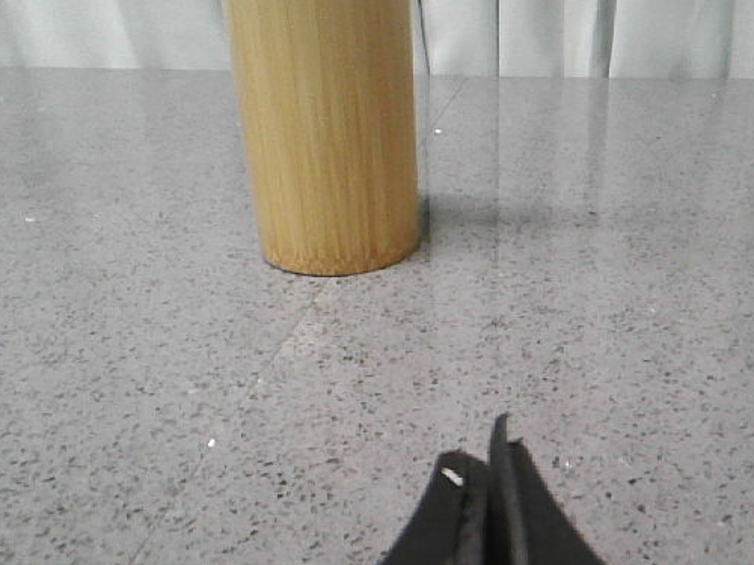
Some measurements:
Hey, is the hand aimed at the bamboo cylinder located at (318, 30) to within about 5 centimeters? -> No
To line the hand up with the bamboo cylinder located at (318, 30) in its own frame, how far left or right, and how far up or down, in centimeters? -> 6.5 to the left, 6.8 up
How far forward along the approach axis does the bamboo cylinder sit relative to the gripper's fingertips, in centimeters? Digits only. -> 21.9
